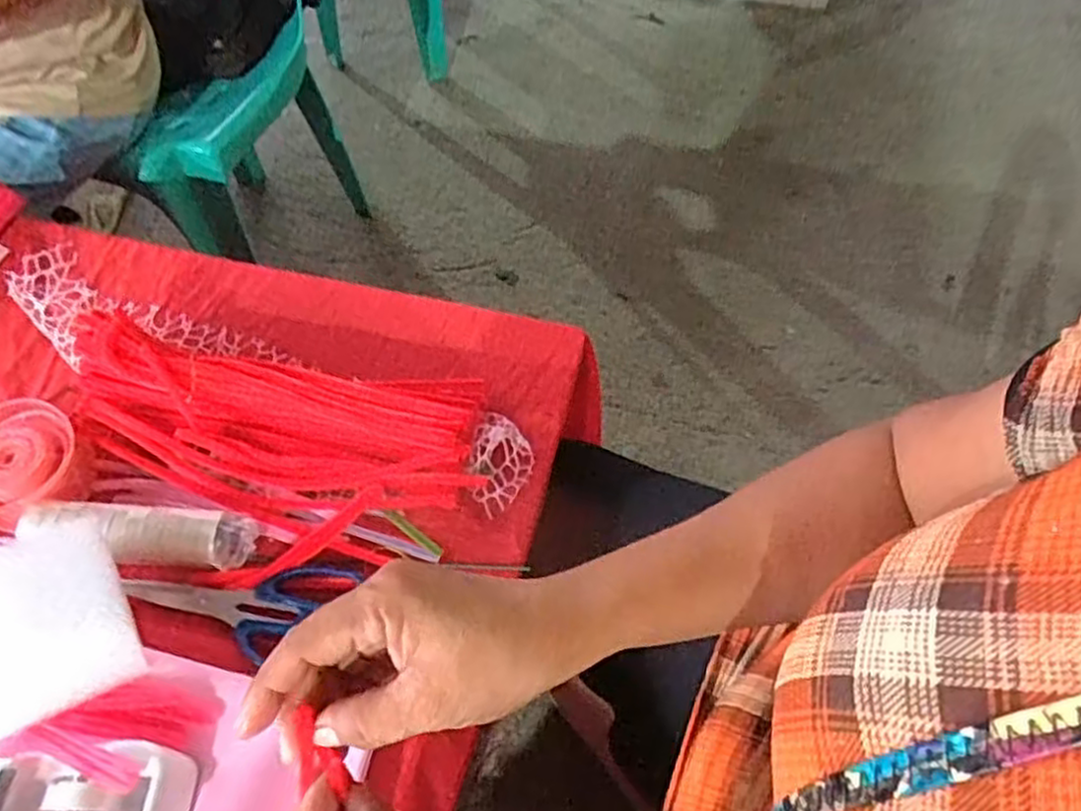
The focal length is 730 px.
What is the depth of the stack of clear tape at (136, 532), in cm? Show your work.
Opposite edges: (16, 527), (256, 543)
Physical span ≈ 16.3 cm
Span in the image = √((256 − 16)² + (543 − 527)²) = 241 px
Depth = focal length × physical span / span in the image = 730 × 16.3 / 241 = 49.4 cm
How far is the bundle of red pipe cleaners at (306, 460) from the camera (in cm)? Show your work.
Opposite edges: (82, 407), (483, 485)
Physical span ≈ 29.0 cm
Span in the image = √((483 − 82)² + (485 − 407)²) = 409 px
Depth = focal length × physical span / span in the image = 730 × 29.0 / 409 = 51.8 cm
